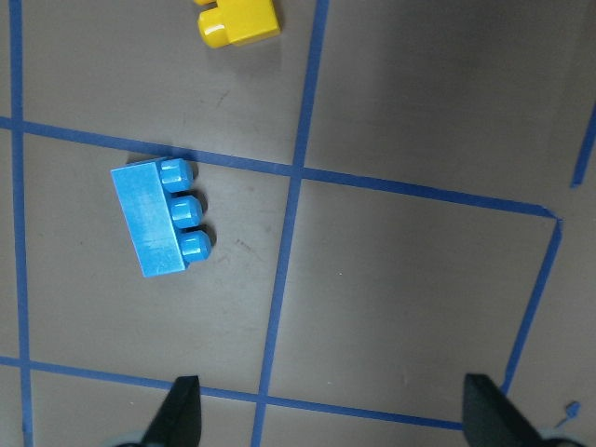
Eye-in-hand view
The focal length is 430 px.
> For point 352,411 and the blue block @ 163,218, which is farther from the camera?
point 352,411
> If I'm looking through this camera, how far away is point 459,391? [millimeters] Digits only.
440
> How far from the camera would you say point 427,329 is? [millimeters] Digits only.
419
